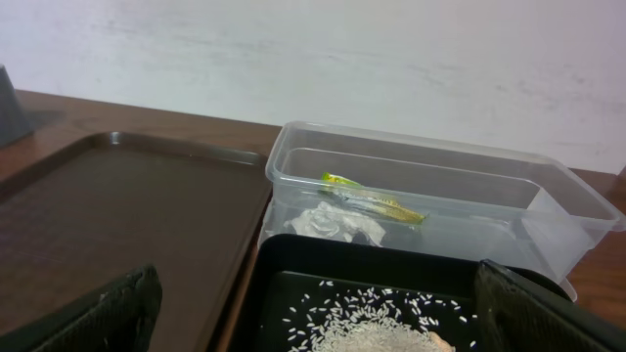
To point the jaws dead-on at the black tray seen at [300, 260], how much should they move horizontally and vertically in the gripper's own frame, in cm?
Left by 1.0 cm, then down by 13.0 cm.

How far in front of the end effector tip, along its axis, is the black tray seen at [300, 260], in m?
0.171 m.

